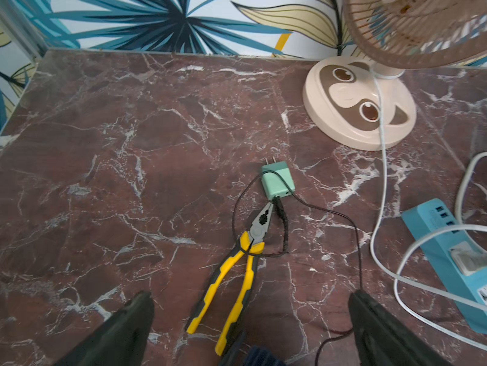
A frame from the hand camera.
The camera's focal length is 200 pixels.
From the pale-green plug adapter at [274, 187], is the gripper toward the left or right edge of the image? left
In the camera's frame, what displacement brings the yellow-handled pliers at [252, 238] to where the pale-green plug adapter at [274, 187] is? Give left/right, up/down and forward/back. Roughly is fine. right 32 mm / up 63 mm / forward 22 mm
